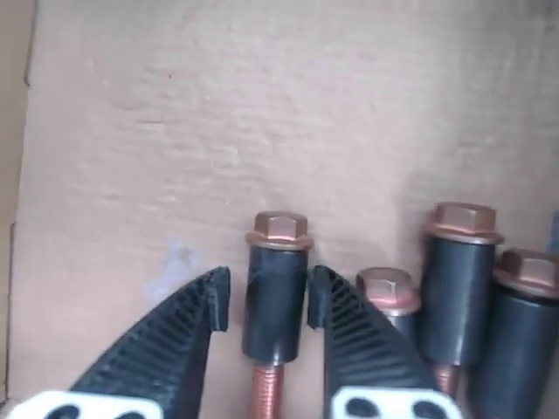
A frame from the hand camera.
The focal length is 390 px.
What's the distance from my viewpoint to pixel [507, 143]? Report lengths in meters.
0.137 m
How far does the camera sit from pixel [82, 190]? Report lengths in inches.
6.2 in
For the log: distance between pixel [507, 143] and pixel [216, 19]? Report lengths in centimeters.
11.3 cm
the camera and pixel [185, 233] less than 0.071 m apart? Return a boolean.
false
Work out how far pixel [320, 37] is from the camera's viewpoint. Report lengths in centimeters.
14.2 cm
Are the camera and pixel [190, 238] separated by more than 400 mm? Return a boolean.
false
